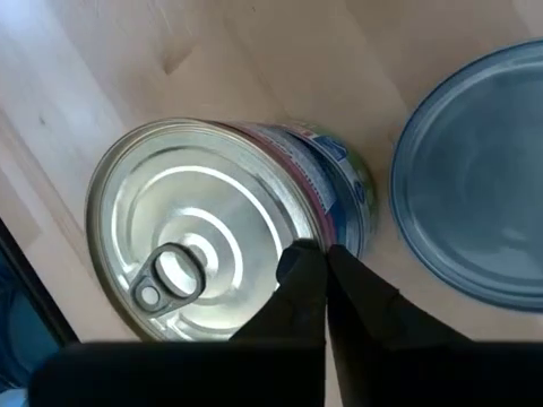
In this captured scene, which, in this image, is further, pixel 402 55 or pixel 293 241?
pixel 402 55

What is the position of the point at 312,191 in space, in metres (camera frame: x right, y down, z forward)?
(0.013, -0.004, 0.110)

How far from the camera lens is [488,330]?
0.156 meters

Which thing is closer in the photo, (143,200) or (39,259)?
(143,200)

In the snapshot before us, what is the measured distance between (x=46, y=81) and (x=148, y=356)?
0.269 metres

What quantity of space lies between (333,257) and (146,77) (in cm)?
16.5

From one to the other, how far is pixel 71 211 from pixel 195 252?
199 millimetres

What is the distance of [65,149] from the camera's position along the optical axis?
26.0 centimetres

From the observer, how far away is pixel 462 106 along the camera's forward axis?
0.113m

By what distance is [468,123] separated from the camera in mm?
113

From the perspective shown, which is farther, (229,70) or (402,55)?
(229,70)

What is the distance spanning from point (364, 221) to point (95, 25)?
187 millimetres

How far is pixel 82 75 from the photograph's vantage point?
0.230 m

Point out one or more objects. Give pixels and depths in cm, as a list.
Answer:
- pull-tab can (201, 244): 11.9 cm
- plain-topped can (518, 170): 11.0 cm

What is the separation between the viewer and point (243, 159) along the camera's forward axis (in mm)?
105

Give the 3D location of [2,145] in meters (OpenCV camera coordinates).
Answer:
(-0.209, -0.045, 0.295)

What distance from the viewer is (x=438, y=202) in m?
0.123

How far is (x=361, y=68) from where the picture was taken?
0.150m
